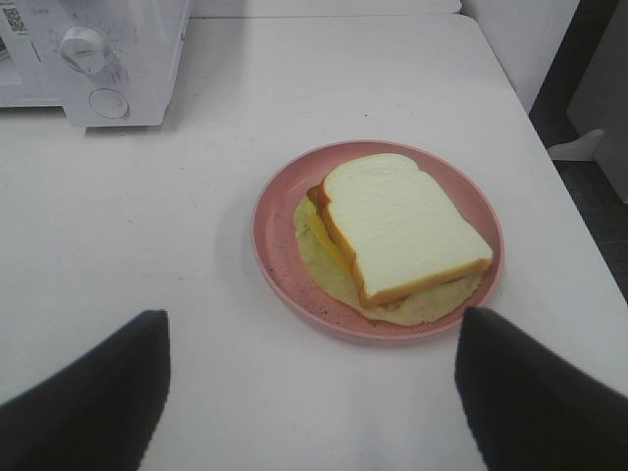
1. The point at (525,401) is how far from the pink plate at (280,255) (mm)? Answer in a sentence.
I get 337 mm.
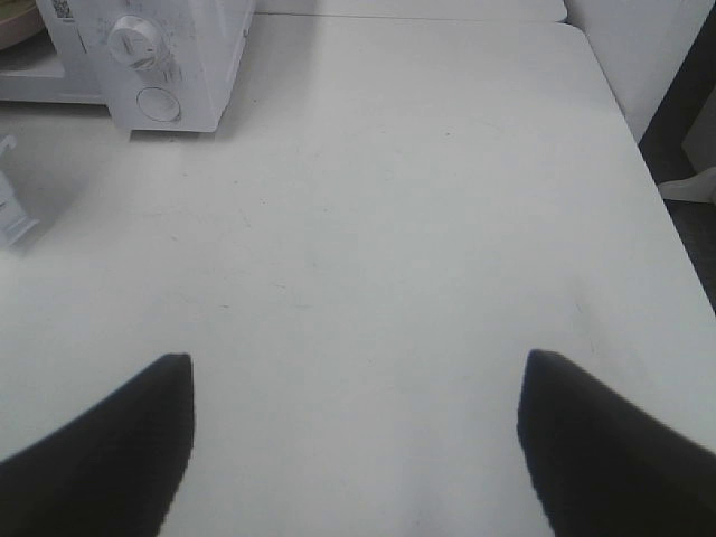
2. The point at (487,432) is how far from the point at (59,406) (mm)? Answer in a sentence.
I get 267 mm.
